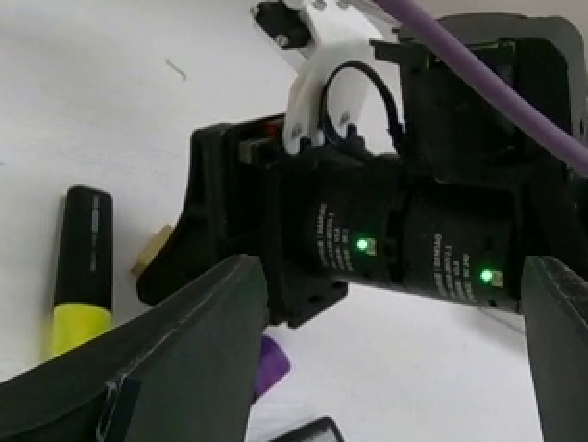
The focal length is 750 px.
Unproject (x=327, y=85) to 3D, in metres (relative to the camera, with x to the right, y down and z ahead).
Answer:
(0.015, -0.059, 0.327)

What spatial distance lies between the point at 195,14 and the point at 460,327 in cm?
30.5

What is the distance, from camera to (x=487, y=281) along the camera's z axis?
286 millimetres

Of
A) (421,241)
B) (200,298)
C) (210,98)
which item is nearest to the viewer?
(200,298)

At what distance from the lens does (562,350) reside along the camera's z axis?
0.344 feet

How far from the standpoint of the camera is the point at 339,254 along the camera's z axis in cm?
32.6

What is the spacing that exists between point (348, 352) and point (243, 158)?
20.1cm

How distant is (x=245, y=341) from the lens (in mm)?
138

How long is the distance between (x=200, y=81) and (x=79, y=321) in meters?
0.22

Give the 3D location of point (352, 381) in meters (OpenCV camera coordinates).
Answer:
(0.037, 0.099, 0.472)

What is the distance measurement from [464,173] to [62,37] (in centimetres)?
30.4

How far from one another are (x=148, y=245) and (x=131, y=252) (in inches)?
0.42

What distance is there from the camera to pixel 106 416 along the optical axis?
82mm

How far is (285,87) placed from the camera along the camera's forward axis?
1.918 feet

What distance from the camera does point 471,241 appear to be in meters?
0.29

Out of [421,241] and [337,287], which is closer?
[421,241]

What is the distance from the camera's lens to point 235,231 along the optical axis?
1.085 ft

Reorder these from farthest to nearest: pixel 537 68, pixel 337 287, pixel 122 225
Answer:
pixel 122 225 → pixel 337 287 → pixel 537 68

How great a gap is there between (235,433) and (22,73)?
0.37m

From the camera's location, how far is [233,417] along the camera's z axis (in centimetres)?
13.1

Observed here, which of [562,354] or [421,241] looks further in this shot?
[421,241]

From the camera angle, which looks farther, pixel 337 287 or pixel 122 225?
pixel 122 225

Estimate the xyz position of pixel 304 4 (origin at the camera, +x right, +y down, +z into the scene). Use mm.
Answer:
(5, -94, 325)
